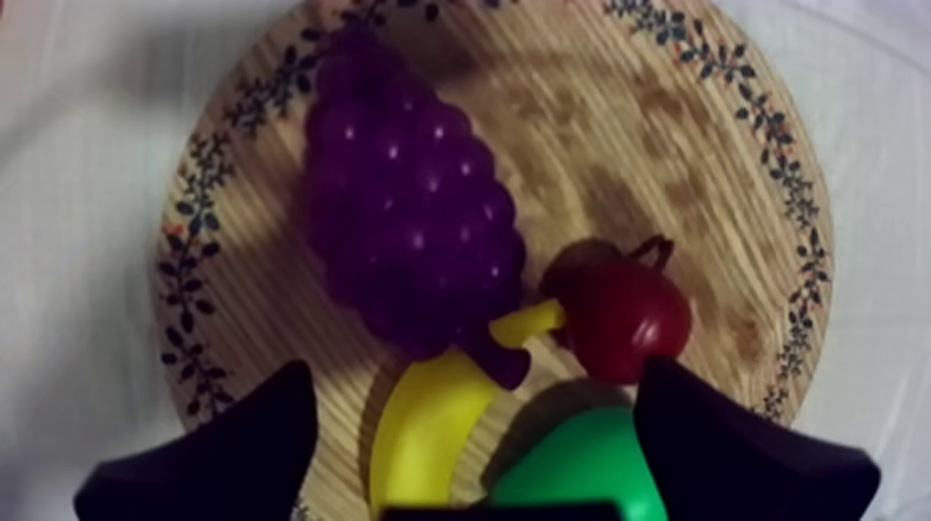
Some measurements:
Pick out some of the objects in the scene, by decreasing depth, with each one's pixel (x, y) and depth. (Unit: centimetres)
- round wooden plate: [621, 122], 21.8 cm
- green toy fruit: [595, 455], 19.6 cm
- yellow toy banana: [426, 423], 19.4 cm
- red toy apple: [622, 311], 19.1 cm
- purple toy grapes: [410, 221], 16.6 cm

